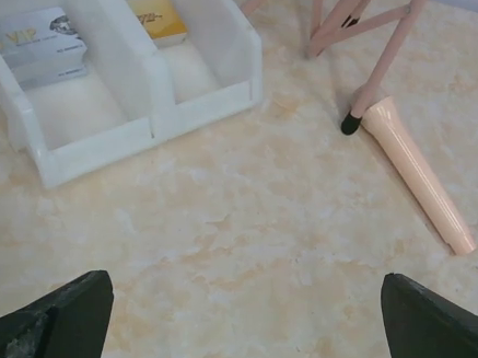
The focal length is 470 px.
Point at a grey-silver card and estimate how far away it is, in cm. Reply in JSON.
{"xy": [34, 36], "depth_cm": 42.8}
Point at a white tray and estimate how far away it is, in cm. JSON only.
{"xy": [100, 146], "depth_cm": 39.4}
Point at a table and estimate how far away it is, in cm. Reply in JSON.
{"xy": [231, 246], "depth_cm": 45.4}
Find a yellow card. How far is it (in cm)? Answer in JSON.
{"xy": [160, 19], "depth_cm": 50.0}
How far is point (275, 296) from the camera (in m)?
0.453
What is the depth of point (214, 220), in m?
0.458
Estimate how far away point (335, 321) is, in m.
0.468
